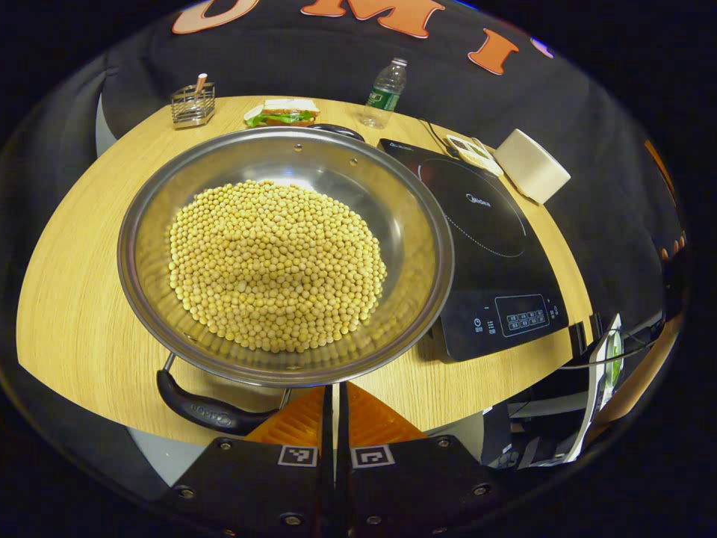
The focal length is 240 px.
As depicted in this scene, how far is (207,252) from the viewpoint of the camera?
0.151m

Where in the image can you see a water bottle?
(384, 93)

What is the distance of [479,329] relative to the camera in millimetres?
164

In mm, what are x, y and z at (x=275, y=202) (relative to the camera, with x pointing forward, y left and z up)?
(193, 71, 67)

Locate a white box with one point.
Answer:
[532, 175]

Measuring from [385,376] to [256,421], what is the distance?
0.101 metres

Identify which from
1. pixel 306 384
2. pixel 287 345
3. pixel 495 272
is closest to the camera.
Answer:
pixel 306 384

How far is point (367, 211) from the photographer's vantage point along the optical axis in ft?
0.691

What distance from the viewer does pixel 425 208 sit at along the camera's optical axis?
182 millimetres

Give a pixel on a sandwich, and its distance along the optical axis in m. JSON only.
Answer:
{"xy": [283, 113], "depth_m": 0.276}

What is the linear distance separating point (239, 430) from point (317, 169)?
23.7 centimetres

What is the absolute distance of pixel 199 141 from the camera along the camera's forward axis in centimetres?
24.6

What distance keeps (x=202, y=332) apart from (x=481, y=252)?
0.238 metres

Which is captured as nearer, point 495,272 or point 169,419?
point 169,419

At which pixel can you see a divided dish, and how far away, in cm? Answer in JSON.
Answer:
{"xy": [470, 149], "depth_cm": 43.3}

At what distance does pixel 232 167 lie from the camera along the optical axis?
17.8cm

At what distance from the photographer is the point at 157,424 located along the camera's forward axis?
3.39 inches

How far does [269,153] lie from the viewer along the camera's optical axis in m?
0.187

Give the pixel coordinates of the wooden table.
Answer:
(75, 299)

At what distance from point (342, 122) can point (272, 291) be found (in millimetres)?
396

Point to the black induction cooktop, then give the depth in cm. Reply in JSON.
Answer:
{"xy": [485, 246], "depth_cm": 21.3}

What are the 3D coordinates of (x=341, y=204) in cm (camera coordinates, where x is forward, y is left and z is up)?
(21.3, 1.4, 6.8)
